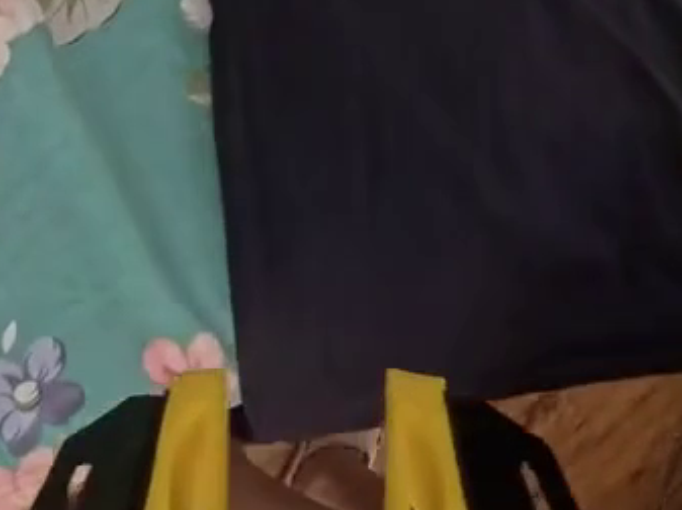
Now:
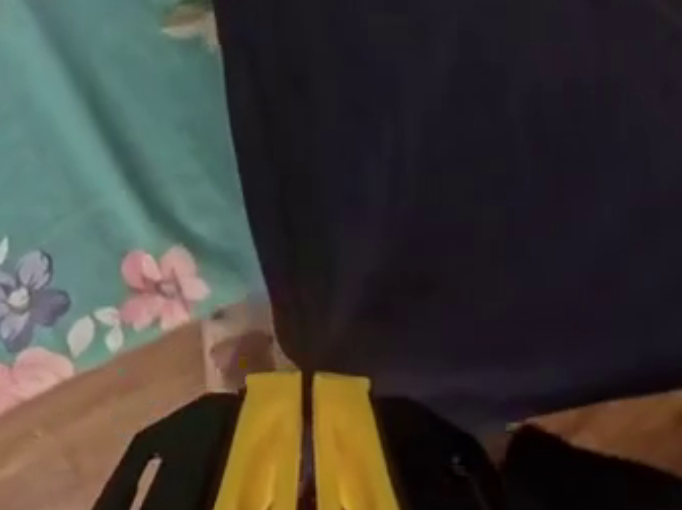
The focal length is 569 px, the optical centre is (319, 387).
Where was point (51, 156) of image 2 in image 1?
[69, 230]
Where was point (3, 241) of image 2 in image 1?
[9, 326]
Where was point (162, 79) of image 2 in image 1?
[189, 148]
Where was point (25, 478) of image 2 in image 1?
out of view
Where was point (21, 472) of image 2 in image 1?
out of view
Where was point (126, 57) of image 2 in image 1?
[152, 125]
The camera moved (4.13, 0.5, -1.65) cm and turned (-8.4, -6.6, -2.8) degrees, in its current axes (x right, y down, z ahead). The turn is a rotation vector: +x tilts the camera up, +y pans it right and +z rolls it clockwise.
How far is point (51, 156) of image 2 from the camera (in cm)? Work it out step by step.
Match in image 1: (69, 230)
Lens distortion: too large to triangulate
Depth by eye ≈ 19.5 cm
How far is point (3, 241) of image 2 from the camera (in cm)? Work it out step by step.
Match in image 1: (9, 326)
Lens distortion: too large to triangulate
Depth by eye ≈ 19.9 cm
